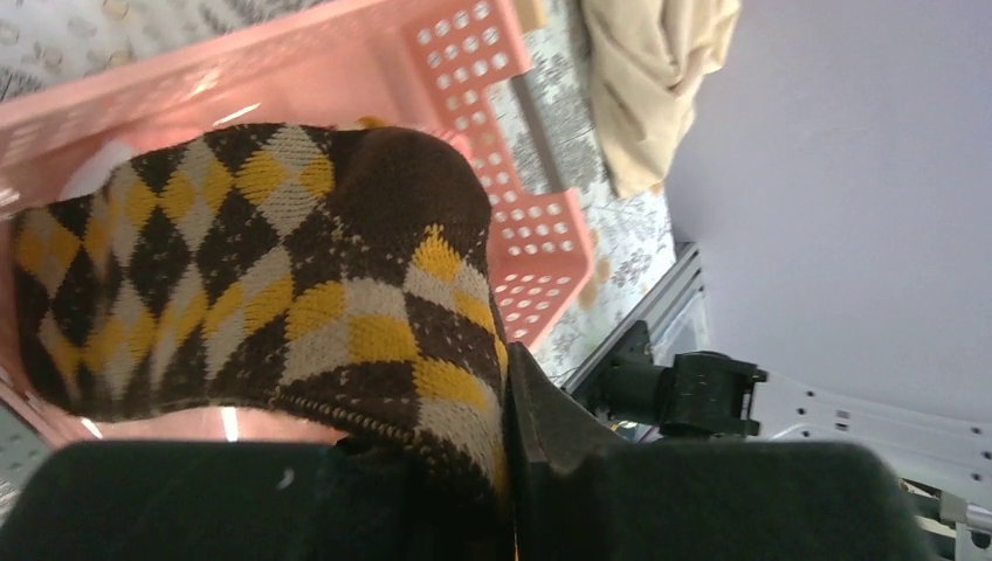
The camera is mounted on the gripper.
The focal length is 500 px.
<question>Which way should the beige cloth at pixel [659, 37] slide to reach the nearer side edge of the photo, left or right?</question>
<answer>Right</answer>
<question>If this photo were printed on thin paper and viewed from the printed side, on which side would the beige cloth at pixel [659, 37] be: right or left?</question>
<answer>Right</answer>
